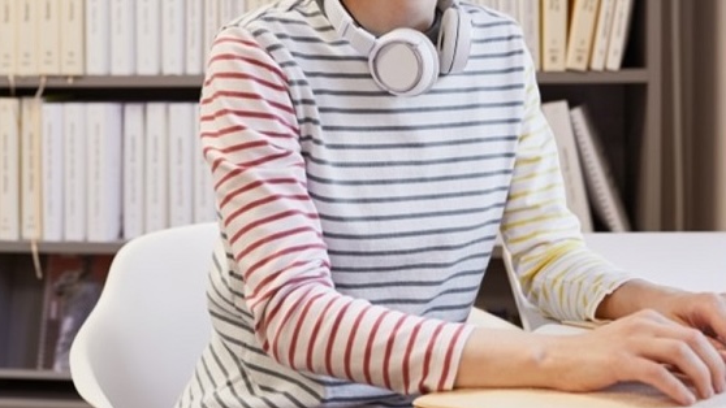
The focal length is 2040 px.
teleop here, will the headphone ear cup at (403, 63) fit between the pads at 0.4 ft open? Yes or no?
Yes
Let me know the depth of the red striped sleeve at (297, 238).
7 ft
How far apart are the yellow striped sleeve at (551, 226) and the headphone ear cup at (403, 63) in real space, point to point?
1 ft
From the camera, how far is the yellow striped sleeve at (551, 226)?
8 ft
